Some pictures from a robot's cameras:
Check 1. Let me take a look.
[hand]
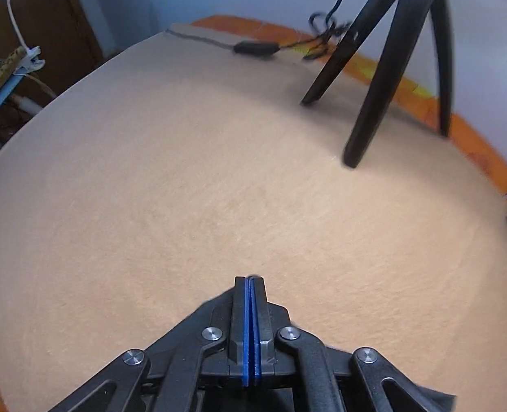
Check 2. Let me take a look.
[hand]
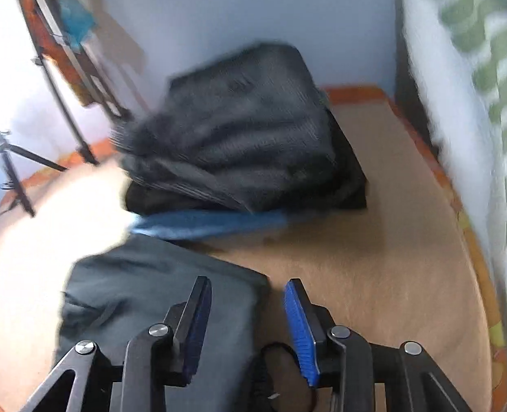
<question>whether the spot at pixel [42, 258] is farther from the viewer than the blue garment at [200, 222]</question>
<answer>Yes</answer>
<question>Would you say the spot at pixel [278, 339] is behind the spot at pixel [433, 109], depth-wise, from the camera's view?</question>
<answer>No</answer>
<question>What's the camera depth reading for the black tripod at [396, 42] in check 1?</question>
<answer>108 millimetres</answer>
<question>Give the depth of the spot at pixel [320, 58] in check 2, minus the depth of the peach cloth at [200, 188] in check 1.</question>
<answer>150 millimetres</answer>
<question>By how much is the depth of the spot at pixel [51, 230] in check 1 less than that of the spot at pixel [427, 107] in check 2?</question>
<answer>77 millimetres</answer>
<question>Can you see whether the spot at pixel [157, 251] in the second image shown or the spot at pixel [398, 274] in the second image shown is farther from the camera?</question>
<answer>The spot at pixel [157, 251] in the second image shown</answer>
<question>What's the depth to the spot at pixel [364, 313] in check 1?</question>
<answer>128 millimetres</answer>
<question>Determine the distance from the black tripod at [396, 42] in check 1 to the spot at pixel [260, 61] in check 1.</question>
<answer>179 millimetres</answer>
